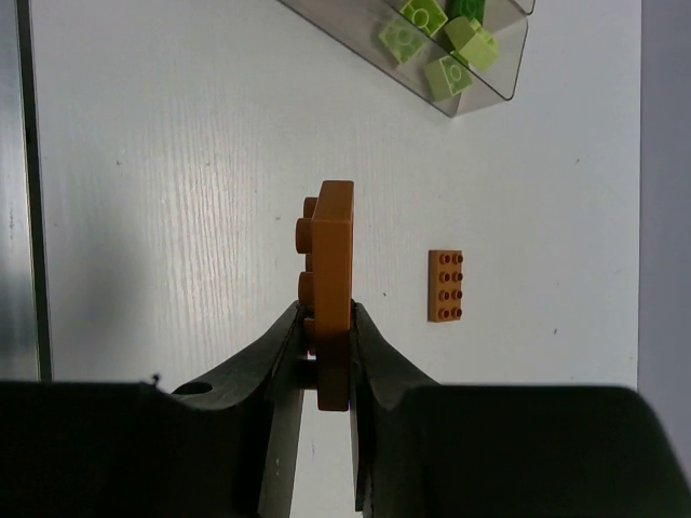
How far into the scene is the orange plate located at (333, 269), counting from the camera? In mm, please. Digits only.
109
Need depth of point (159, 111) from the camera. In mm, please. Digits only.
250
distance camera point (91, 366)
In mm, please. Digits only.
233
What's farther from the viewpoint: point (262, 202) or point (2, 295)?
point (262, 202)
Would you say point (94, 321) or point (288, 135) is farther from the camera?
point (288, 135)
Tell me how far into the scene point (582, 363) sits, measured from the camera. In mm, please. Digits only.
525
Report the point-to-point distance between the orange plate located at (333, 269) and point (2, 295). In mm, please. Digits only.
199
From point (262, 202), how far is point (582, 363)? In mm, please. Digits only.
457
